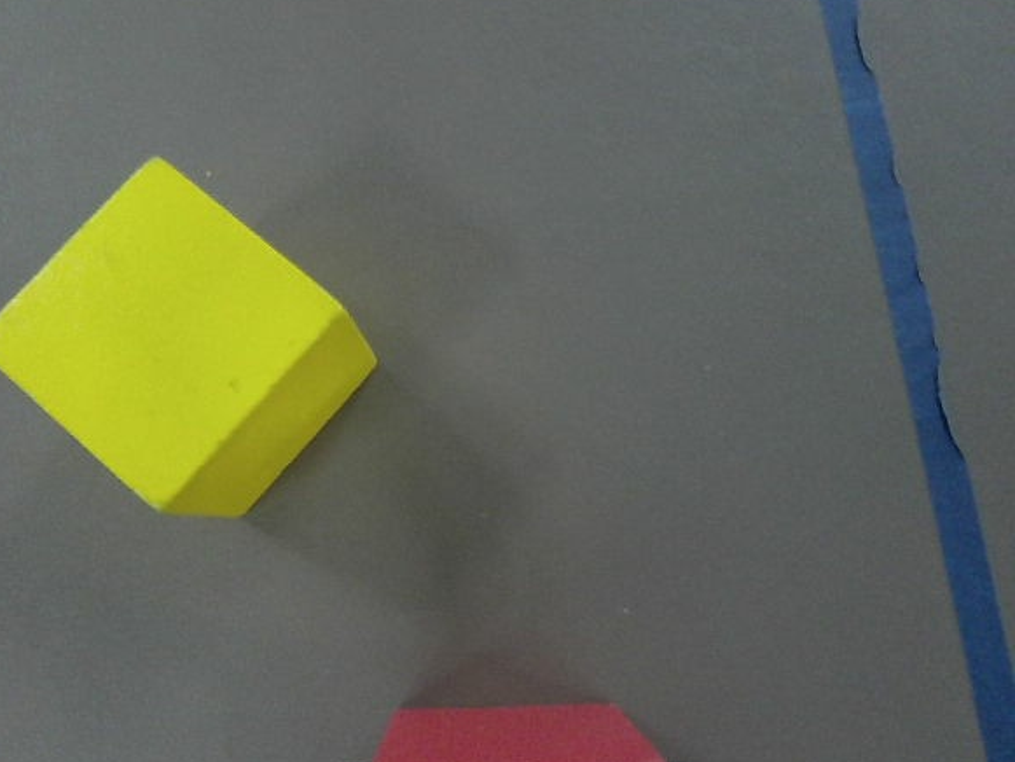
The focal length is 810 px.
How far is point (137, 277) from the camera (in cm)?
15.3
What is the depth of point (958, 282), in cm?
20.2
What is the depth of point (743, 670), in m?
0.186
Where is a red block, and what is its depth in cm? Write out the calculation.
Pixel: (516, 745)
Edge pixels: (383, 744), (650, 744)
Size in the image = 650 - 383 = 267 px
Physical size ≈ 5.1 cm
Depth = focal length * physical size / size in the image = 810 * 5.1 / 267 = 15.5 cm
